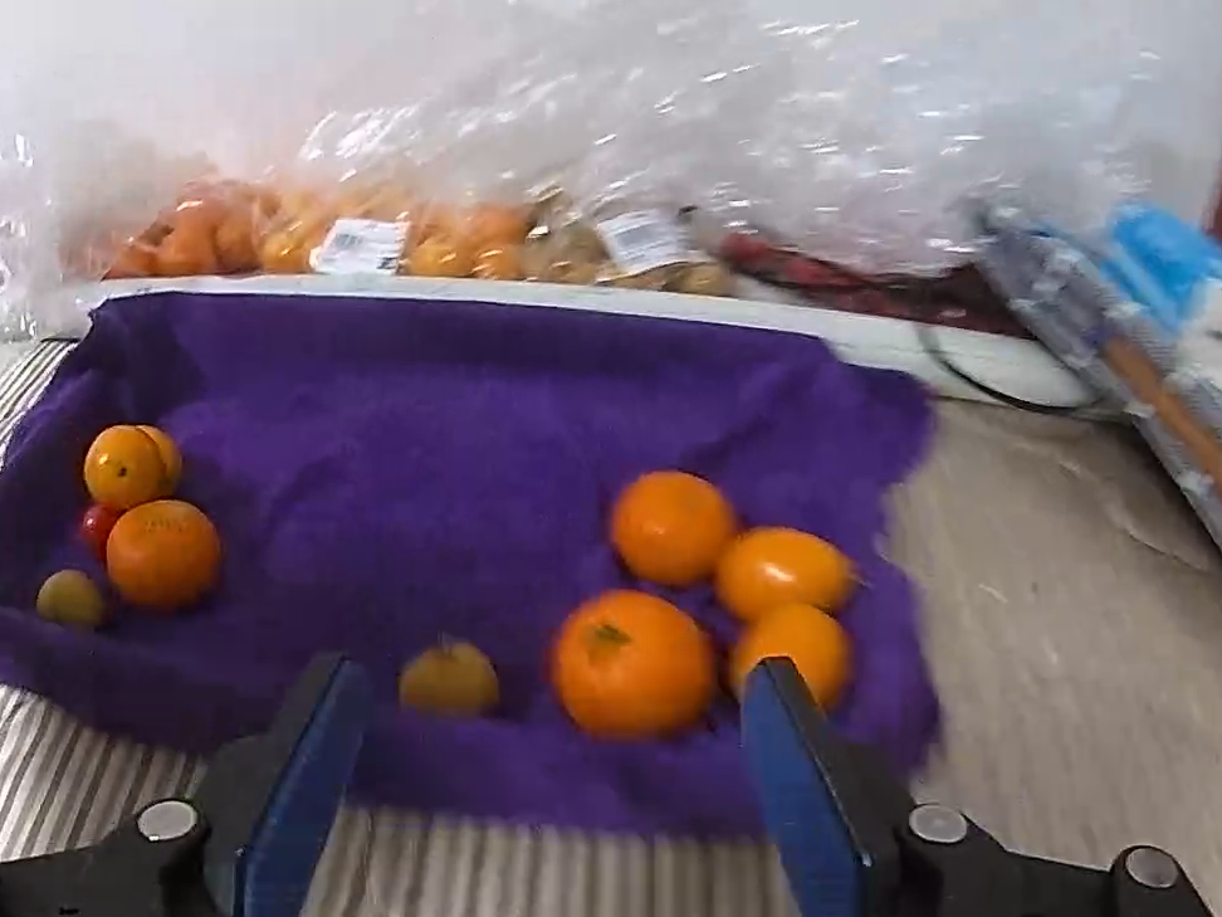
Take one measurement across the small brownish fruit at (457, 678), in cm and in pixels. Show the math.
True size ≈ 2.8 cm
Edges: (397, 678), (497, 678)
Apparent size = 497 - 397 = 100 px
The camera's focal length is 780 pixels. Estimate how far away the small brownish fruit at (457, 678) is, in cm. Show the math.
Distance = focal length × true size / apparent size = 780 × 2.8 / 100 = 21.8 cm
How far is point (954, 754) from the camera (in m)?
0.208
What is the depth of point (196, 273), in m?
0.423
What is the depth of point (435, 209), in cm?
41.4
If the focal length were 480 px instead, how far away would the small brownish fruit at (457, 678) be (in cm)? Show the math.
Distance = focal length × true size / apparent size = 480 × 2.8 / 100 = 13.4 cm
